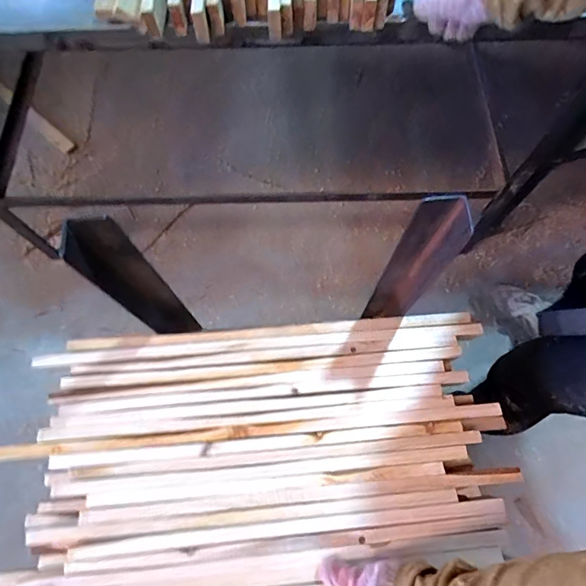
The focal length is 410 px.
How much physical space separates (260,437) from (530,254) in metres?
1.076

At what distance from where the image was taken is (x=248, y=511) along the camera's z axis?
46.2 cm

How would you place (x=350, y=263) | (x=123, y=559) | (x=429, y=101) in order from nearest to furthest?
(x=123, y=559)
(x=350, y=263)
(x=429, y=101)

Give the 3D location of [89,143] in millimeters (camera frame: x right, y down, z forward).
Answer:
(-674, -497, 1358)

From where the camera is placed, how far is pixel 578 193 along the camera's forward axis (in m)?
1.300

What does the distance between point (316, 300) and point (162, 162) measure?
69.5cm

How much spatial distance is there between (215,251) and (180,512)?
2.760 feet

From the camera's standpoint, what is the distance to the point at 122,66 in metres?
1.038

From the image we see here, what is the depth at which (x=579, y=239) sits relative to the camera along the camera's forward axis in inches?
48.24

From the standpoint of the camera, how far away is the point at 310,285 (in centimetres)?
120.3

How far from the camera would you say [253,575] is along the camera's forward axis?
1.445ft

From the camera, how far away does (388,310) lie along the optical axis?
2.098ft

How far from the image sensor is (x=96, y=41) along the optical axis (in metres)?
0.556

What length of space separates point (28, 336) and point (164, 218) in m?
0.497

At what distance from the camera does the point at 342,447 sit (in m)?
0.489

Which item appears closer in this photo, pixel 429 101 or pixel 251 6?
pixel 251 6

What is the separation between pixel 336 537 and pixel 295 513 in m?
0.051

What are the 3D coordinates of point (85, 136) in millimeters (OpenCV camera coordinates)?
(-682, -514, 1342)

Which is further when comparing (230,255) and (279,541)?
(230,255)

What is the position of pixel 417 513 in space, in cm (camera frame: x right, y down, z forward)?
(14.1, 24.9, 46.3)

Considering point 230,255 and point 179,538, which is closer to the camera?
point 179,538

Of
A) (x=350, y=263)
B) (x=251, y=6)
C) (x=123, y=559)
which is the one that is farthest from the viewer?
(x=350, y=263)

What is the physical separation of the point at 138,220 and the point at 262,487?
37.19 inches
